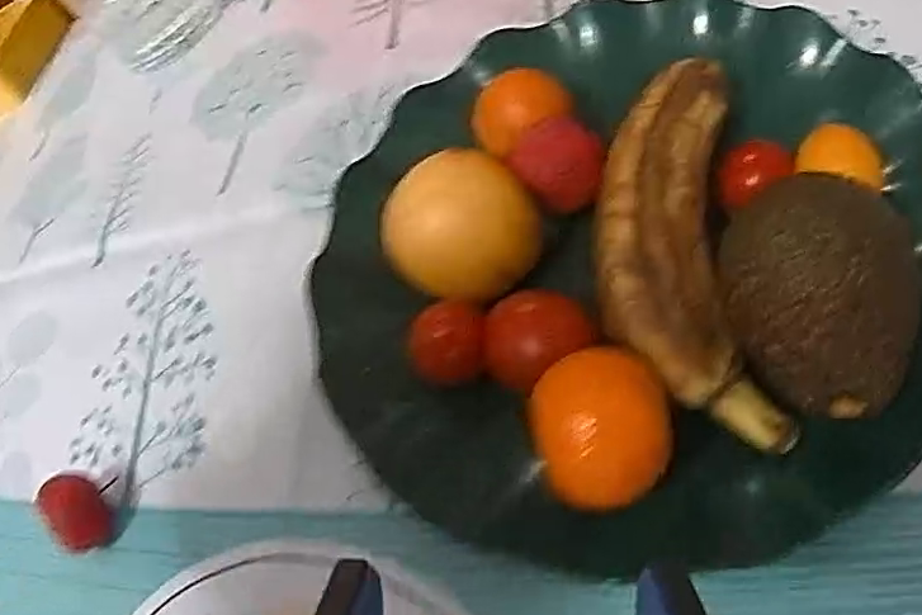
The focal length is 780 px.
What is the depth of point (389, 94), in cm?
35.6
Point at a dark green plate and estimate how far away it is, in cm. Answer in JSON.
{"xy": [458, 458], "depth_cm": 24.4}
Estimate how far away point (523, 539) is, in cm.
21.9
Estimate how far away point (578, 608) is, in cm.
23.1
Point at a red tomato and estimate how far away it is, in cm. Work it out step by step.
Location: (537, 326)
Edge pixels: (487, 367), (574, 301)
Size in pixels = √((574 - 487)² + (367 - 301)²) = 109 px
True size ≈ 3.5 cm
Distance from the camera = focal length · true size / size in pixels = 780 · 3.5 / 109 = 25.0 cm
